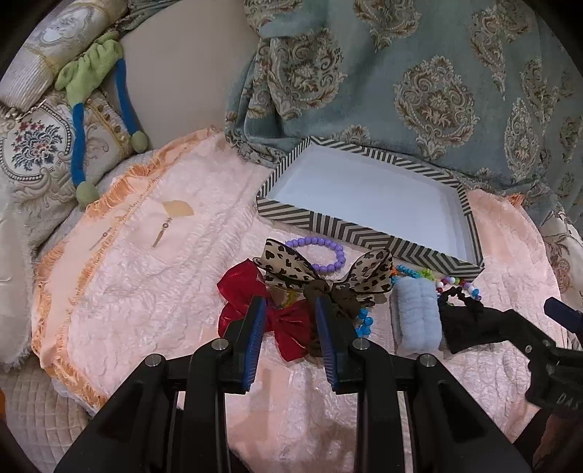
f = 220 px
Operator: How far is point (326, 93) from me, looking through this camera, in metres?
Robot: 0.374
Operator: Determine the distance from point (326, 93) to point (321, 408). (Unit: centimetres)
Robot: 49.8
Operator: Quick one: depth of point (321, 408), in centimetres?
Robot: 15.1
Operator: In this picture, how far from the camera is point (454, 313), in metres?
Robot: 0.182
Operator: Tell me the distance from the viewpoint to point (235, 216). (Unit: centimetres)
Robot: 29.3
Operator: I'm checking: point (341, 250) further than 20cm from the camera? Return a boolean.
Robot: true
